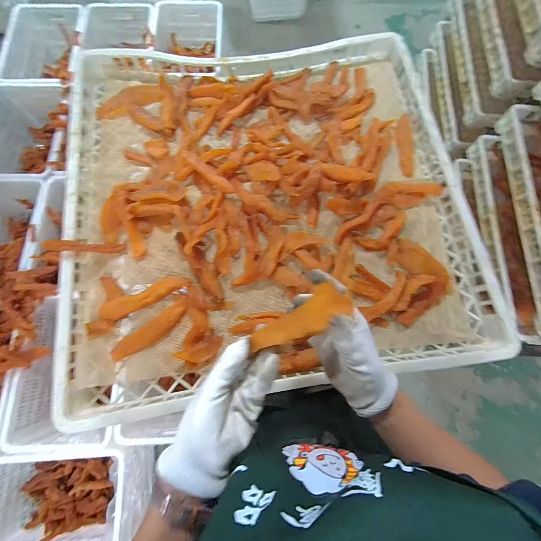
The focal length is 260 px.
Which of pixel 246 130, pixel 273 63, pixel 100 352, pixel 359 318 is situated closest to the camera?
pixel 359 318

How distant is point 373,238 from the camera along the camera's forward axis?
0.506 meters

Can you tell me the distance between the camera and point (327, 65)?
1.933 feet

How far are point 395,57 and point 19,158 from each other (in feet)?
5.665

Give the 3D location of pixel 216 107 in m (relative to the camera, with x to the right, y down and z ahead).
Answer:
(-0.114, -0.345, 0.557)

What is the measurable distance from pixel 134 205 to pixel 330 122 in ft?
1.383

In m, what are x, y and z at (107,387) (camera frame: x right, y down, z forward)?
(-0.247, 0.177, 0.399)

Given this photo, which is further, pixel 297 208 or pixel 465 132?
pixel 465 132

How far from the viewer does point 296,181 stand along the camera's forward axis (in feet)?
1.567

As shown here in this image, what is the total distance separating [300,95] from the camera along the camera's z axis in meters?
0.563

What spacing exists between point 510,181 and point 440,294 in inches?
23.38

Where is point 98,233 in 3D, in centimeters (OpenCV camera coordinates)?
(-30.1, -6.4, 46.1)

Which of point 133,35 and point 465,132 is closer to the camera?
point 465,132

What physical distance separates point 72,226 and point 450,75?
144.6 cm

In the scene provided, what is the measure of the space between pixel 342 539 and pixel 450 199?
20.52 inches

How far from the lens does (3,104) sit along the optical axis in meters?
1.250

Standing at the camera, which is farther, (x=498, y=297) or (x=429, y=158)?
(x=429, y=158)

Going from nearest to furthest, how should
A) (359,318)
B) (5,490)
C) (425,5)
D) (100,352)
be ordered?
(359,318) → (100,352) → (5,490) → (425,5)

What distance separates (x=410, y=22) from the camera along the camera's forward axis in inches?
69.83

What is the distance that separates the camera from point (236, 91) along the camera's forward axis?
569mm

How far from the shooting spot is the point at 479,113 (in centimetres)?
90.7

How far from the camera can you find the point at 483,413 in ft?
3.919

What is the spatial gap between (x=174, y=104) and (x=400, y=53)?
491 millimetres
